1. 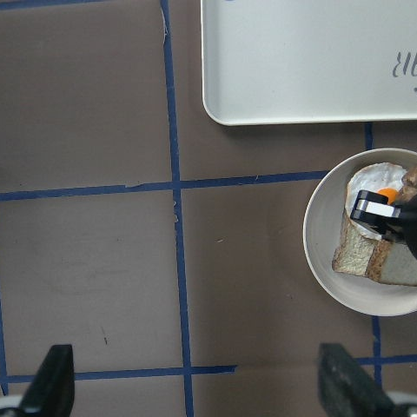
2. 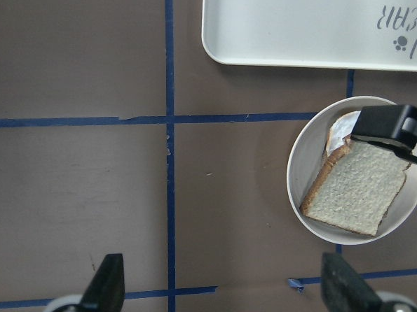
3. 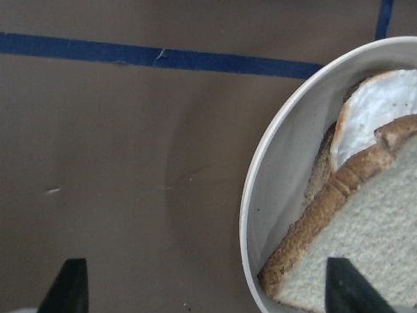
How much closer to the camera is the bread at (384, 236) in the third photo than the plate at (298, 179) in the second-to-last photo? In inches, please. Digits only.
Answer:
8.4
